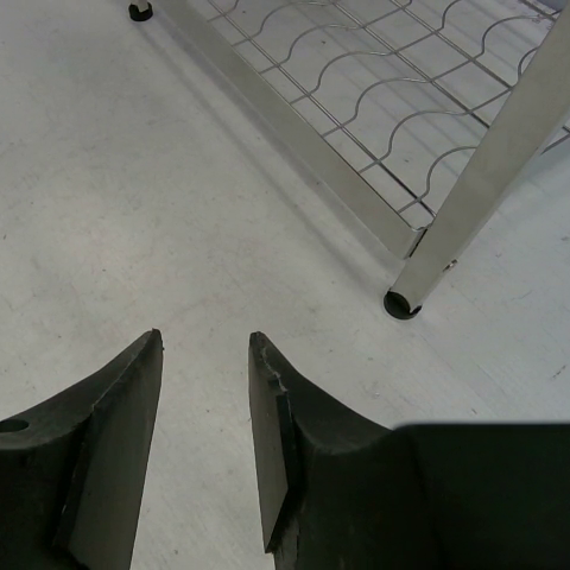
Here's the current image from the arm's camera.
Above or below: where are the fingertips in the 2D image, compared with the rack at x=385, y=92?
below
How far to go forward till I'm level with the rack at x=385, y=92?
11.9 inches
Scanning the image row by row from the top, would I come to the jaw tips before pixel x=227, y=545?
yes
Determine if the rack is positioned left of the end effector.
no
